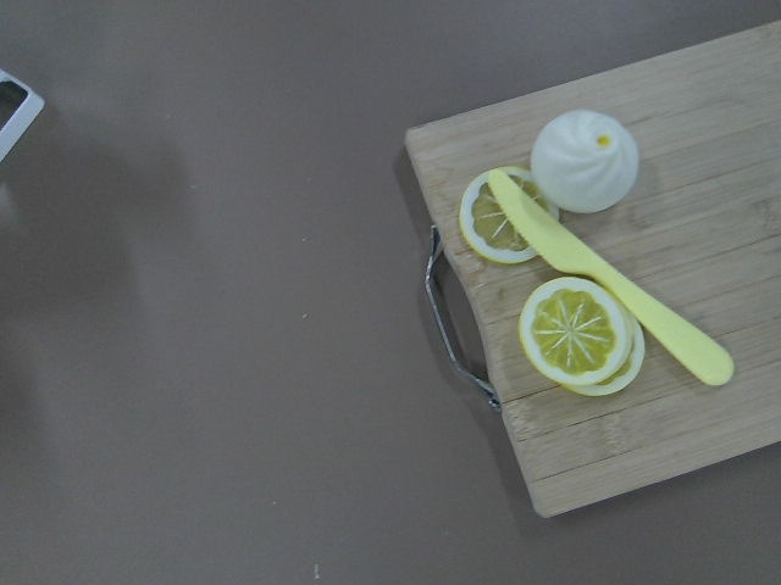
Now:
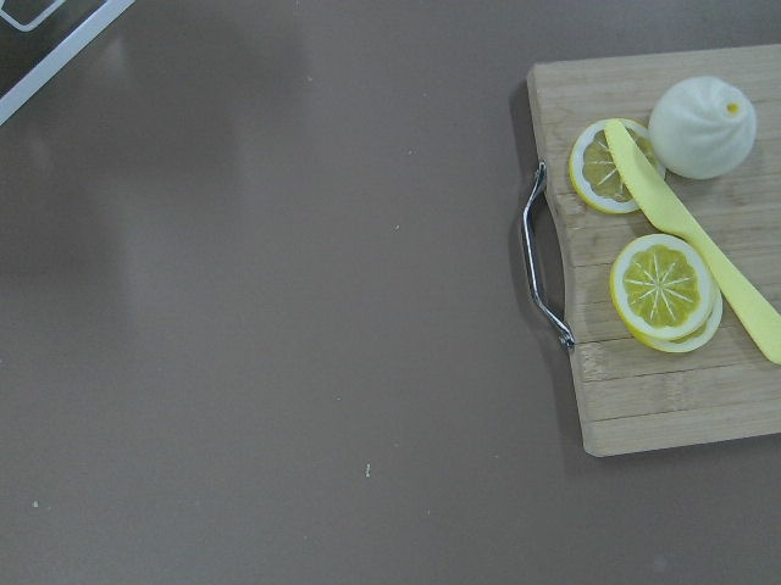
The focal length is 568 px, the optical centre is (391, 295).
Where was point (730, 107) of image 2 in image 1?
[600, 140]
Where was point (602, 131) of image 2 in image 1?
[485, 183]
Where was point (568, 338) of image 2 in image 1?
[493, 398]
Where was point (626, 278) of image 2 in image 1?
[535, 330]
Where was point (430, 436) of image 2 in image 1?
[372, 530]
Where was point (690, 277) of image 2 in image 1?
[601, 315]
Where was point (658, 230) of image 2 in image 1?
[560, 273]
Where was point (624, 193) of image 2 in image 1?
[520, 241]
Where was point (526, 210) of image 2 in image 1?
[427, 276]
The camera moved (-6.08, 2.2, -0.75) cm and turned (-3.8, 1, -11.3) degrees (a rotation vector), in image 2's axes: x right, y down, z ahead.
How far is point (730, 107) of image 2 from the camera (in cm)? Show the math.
Same point in image 1: (600, 140)
Lens distortion: small
Corrected for the turn = (600, 140) rotated by (3.8, -1, 11.3) degrees = (623, 144)
Disparity in x = 623 - 730 = -107 px
Pixels from centre = 623 - 391 = 232 px
Depth = (focal length · move right - pixels from centre · move ahead) / disparity = (568 · (-6.08) - 232 · (-0.75)) / (-107) = (-3453.44 - (-174)) / (-107) = -3279.44 / (-107) = 30.6 cm
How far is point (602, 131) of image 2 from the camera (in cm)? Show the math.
Same point in image 1: (485, 183)
Lens distortion: small
Corrected for the turn = (485, 183) rotated by (3.8, -1, 11.3) degrees = (500, 164)
Disparity in x = 500 - 602 = -102 px
Pixels from centre = 500 - 391 = 109 px
Depth = (focal length · move right - pixels from centre · move ahead) / disparity = (568 · (-6.08) - 109 · (-0.75)) / (-102) = (-3453.44 - (-81.75)) / (-102) = -3371.69 / (-102) = 33.1 cm
